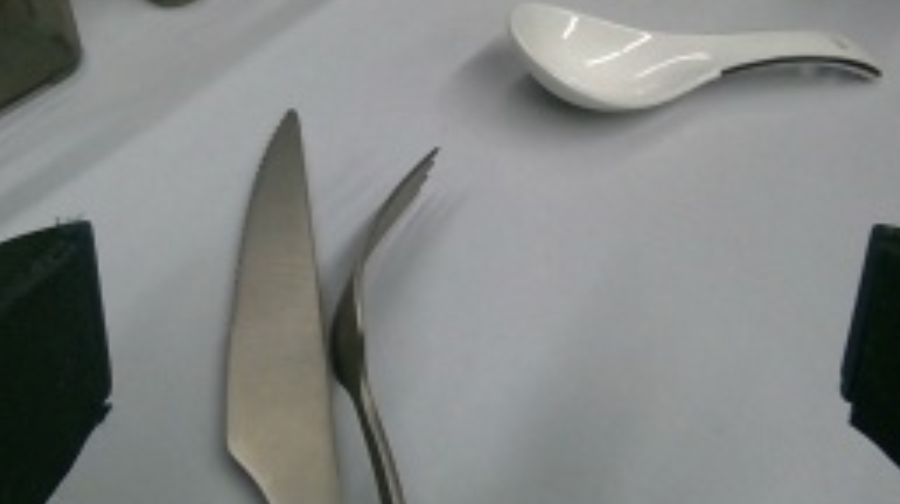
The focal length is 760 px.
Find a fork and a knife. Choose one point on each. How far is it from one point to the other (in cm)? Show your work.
Fork: pixel (348, 337), depth: about 16.3 cm
Knife: pixel (278, 418), depth: about 15.3 cm
Offset in the image plane: about 2.0 cm
Depth offset = 16.3 - 15.3 = 1.0 cm
Distance = sqrt(offset in the image plane^2 + depth offset^2) = sqrt(2.0^2 + 1.0^2) = 2.2 cm
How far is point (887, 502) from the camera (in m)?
0.157
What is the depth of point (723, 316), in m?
0.184
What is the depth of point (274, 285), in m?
0.173
